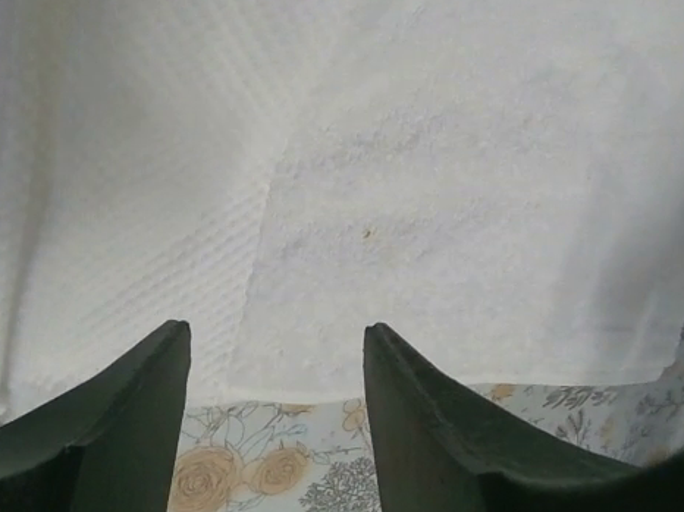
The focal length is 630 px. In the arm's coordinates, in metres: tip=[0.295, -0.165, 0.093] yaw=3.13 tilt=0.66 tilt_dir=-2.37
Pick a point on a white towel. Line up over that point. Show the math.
White towel: at (501, 104)
Where the gripper would land: (162, 222)
Error right in the image ≈ 0.135 m
Error up in the image ≈ 0.031 m
Image right, in the arm's axes = (cos(yaw), sin(yaw)) = (cos(3.13), sin(3.13)) = (-1.000, 0.012)
Image up, in the arm's axes = (-sin(yaw), cos(yaw)) = (-0.012, -1.000)
Move = error right · image right + error up · image up = 0.135 · (-1.000, 0.012) + 0.031 · (-0.012, -1.000) = (-0.135, -0.029) m
New position = tip + move = (0.295, -0.165) + (-0.135, -0.029) = (0.160, -0.194) m
Distance to move = √((-0.135)² + (-0.029)²) = 0.138 m
Lined up to begin with (within 0.02 m)? 0.138 ≥ 0.02, so no
